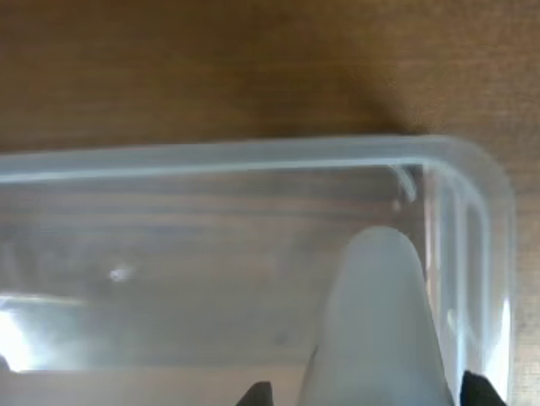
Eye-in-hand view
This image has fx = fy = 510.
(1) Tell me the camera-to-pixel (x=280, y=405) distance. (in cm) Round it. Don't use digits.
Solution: Twenty-seven centimetres
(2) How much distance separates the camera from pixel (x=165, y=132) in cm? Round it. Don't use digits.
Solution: Twenty-four centimetres
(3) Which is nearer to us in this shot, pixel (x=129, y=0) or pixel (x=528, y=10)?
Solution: Pixel (x=528, y=10)
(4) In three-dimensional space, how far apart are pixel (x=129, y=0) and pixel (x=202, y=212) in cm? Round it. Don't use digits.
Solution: Ten centimetres
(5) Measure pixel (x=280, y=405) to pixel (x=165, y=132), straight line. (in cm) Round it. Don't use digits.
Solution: Fifteen centimetres
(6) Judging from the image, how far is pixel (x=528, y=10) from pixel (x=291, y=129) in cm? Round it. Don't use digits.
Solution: Eleven centimetres
